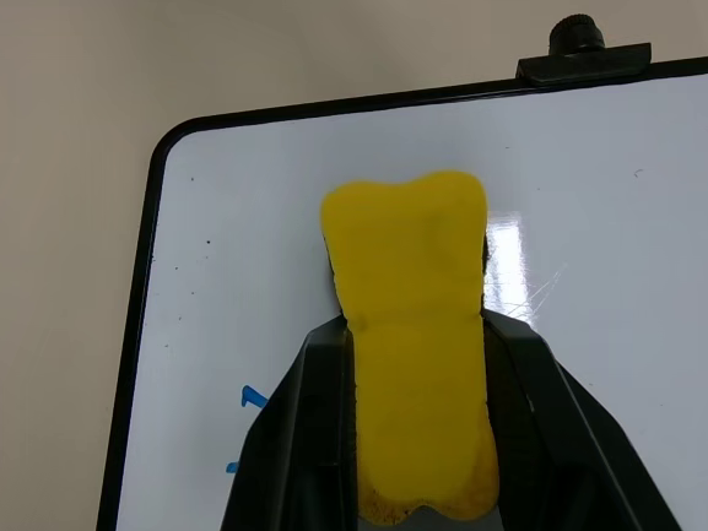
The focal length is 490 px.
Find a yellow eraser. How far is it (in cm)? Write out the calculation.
Location: (404, 243)
Endpoints: (402, 184), (422, 505)
Apparent span = √((422 - 402)² + (505 - 184)²) = 322 px
Actual span ≈ 6.1 cm
Depth = focal length × actual span / apparent span = 490 × 6.1 / 322 = 9.3 cm
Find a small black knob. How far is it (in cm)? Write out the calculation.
Location: (576, 34)
Endpoints: (550, 37), (600, 30)
Apparent span = √((600 - 550)² + (37 - 30)²) = 50 px
Actual span ≈ 1.3 cm
Depth = focal length × actual span / apparent span = 490 × 1.3 / 50 = 12.7 cm
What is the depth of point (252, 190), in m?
0.13
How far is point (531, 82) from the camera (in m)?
0.13
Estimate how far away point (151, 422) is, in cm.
11.8
